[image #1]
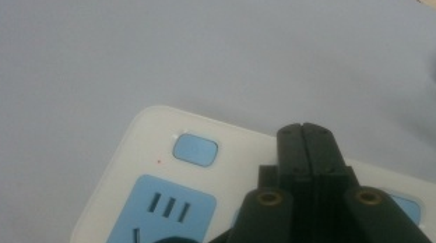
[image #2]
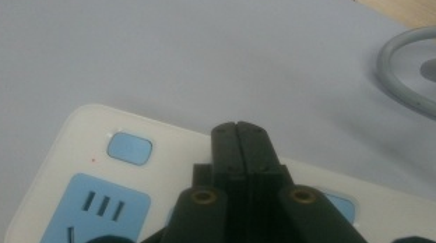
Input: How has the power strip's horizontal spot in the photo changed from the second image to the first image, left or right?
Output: right
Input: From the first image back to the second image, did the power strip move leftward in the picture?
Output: yes
